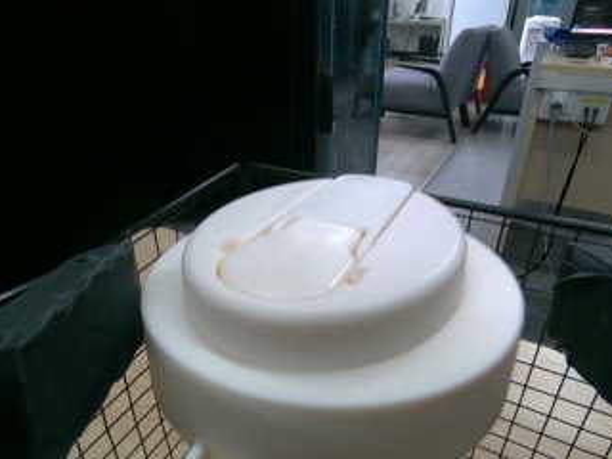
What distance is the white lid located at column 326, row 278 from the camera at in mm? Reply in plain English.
The white lid located at column 326, row 278 sits 73 millimeters from the camera.
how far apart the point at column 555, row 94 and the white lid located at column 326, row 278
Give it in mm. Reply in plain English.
The actual distance between the point at column 555, row 94 and the white lid located at column 326, row 278 is close to 1340 millimeters.
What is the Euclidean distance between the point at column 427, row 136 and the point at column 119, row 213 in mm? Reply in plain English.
A straight line from the point at column 427, row 136 to the point at column 119, row 213 would be 2367 millimeters long.
